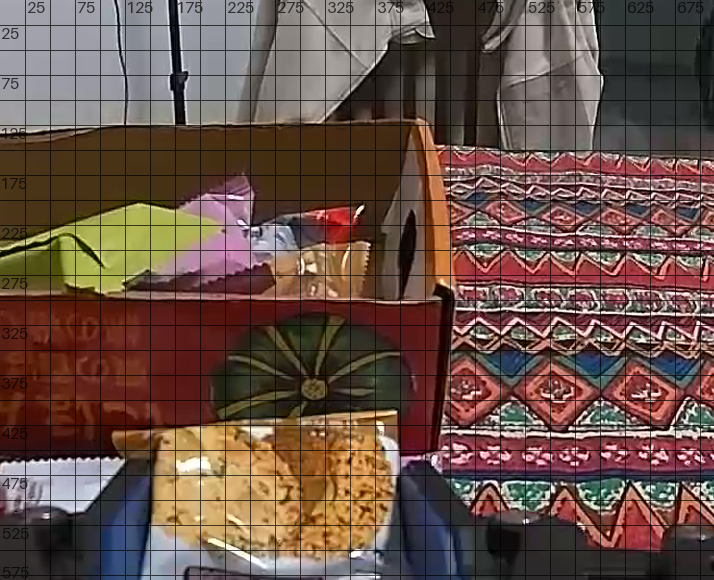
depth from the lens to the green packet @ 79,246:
0.237 m
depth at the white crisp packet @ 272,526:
0.119 m
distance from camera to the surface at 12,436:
0.253 m
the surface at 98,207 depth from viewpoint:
0.451 m
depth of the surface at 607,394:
0.309 m
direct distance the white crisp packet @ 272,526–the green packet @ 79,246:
0.146 m
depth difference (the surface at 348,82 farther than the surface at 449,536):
1.118 m
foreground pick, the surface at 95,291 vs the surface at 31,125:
the surface at 95,291
